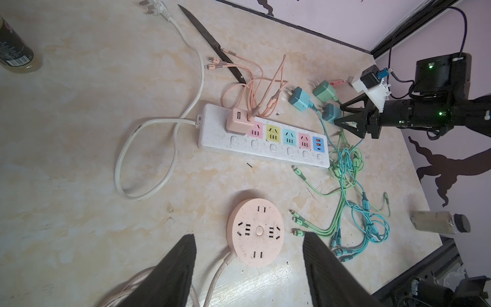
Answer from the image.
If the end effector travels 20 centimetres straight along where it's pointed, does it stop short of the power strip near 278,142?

yes

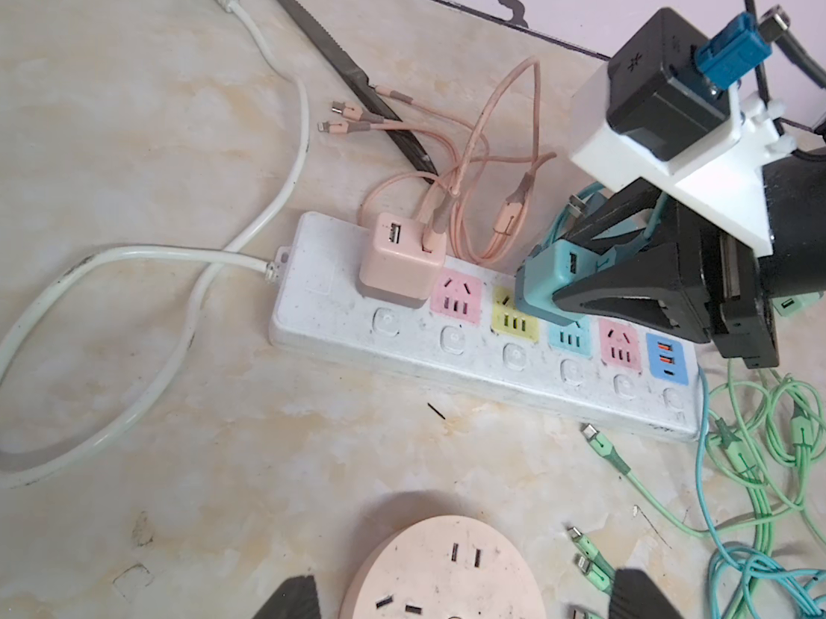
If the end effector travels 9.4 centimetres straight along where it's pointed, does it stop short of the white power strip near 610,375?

yes

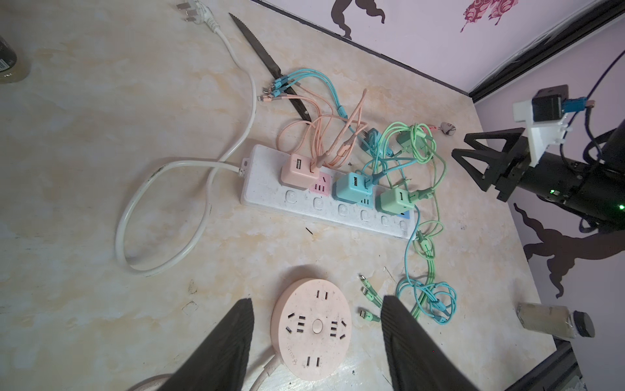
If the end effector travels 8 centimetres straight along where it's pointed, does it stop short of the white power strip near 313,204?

yes

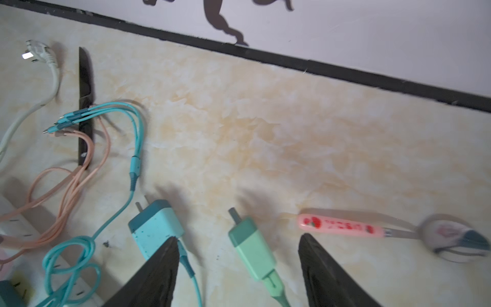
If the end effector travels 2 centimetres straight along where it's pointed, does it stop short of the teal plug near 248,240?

yes

